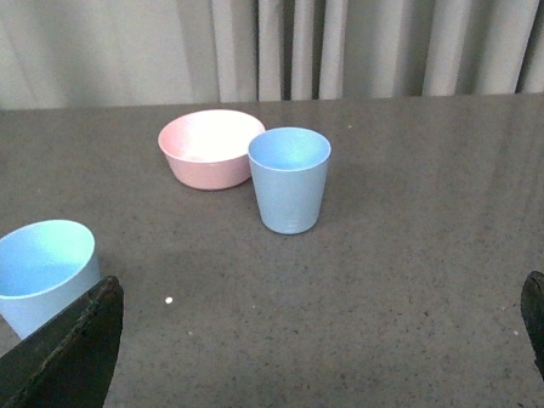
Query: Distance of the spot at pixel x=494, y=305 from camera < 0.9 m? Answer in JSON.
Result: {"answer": true}
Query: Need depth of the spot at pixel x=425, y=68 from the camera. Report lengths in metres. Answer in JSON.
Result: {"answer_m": 0.719}
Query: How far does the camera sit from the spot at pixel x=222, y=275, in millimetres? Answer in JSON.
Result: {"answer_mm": 428}
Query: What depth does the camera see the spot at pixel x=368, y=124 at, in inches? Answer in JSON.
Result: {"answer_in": 25.7}
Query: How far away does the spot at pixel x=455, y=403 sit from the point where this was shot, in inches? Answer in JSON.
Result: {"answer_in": 12.8}
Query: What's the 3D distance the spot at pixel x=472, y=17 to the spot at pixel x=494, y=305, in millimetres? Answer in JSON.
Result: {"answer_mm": 442}
